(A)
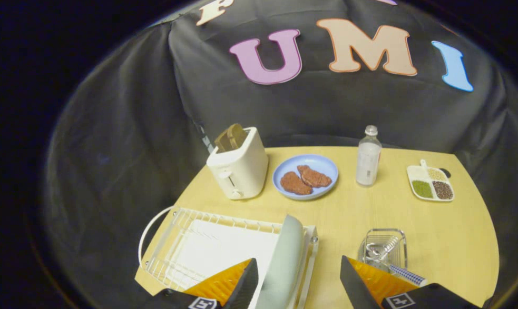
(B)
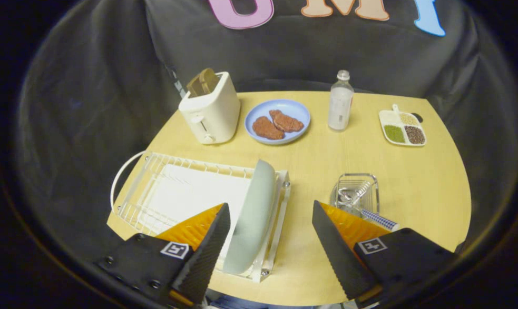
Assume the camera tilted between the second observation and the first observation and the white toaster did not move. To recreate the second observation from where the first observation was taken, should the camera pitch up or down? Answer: down
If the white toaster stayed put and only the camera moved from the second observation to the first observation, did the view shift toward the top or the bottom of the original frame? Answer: the top
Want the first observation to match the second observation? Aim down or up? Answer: down
